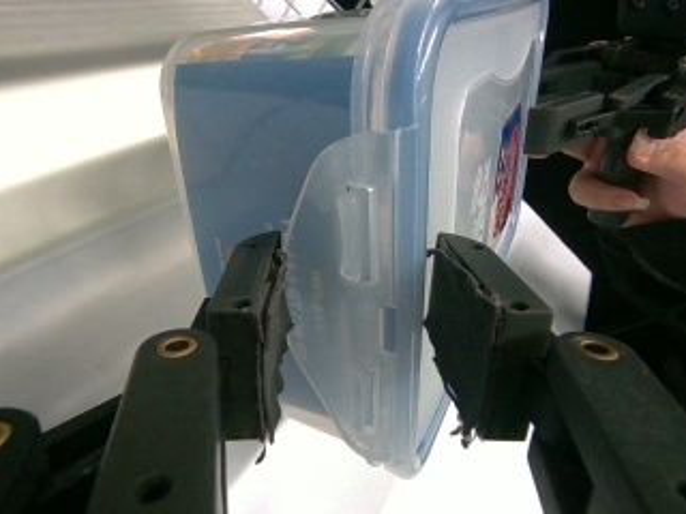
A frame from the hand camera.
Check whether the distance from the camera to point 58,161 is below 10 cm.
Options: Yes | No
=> No
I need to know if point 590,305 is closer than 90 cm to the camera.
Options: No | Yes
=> Yes
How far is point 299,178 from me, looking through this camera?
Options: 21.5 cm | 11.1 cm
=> 11.1 cm
